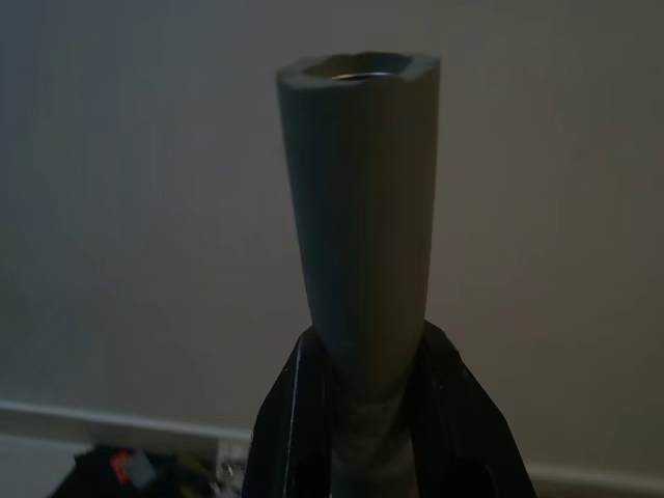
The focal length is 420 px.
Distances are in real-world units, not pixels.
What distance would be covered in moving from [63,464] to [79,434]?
58mm

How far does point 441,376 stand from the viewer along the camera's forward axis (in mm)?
72

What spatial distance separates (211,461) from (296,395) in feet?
2.990

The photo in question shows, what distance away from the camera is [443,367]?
0.074 meters

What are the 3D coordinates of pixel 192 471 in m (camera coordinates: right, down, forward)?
(-0.275, 0.444, 0.822)

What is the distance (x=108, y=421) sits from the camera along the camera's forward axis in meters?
0.851

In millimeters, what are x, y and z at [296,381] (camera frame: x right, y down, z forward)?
(-6, 22, 69)

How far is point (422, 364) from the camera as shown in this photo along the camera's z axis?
77 millimetres

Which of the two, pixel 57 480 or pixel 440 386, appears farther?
pixel 57 480

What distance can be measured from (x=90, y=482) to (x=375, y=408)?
97.4 centimetres

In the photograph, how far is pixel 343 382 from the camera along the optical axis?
7.9 cm

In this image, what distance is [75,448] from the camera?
34.77 inches

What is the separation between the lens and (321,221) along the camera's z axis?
0.205 feet

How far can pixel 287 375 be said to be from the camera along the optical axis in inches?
2.86

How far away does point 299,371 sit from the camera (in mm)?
71

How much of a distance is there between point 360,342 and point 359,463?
32 millimetres

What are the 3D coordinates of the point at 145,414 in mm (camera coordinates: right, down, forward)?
(-373, 338, 837)

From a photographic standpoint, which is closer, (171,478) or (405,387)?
(405,387)

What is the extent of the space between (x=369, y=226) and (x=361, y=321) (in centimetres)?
1.8

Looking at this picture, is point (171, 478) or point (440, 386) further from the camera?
point (171, 478)
